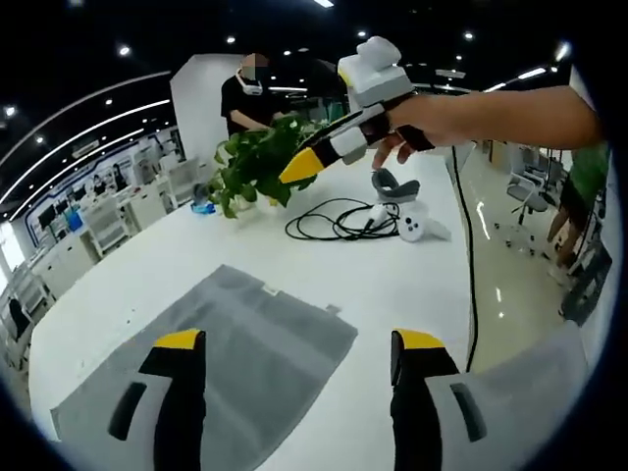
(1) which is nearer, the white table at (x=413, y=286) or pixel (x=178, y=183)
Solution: The white table at (x=413, y=286).
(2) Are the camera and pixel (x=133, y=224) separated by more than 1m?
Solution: Yes.
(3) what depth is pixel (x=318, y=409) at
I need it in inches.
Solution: 7.5in.
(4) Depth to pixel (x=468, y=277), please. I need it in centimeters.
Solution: 32.1cm.
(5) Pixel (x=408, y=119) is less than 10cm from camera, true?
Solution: No.
